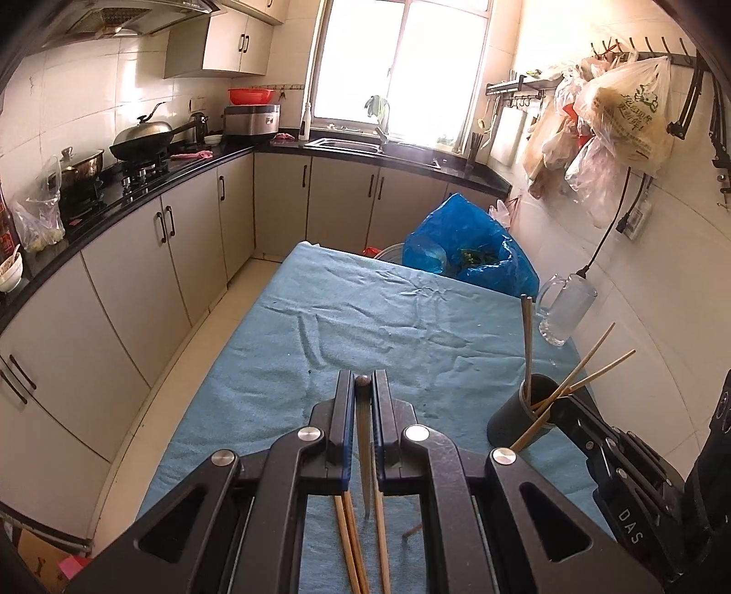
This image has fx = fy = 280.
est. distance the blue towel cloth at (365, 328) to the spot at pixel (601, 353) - 62.9 centimetres
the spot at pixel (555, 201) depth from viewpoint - 83.8 centimetres
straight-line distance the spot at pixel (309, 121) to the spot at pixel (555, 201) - 147.7 centimetres
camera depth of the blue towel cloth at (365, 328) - 47.1 centimetres
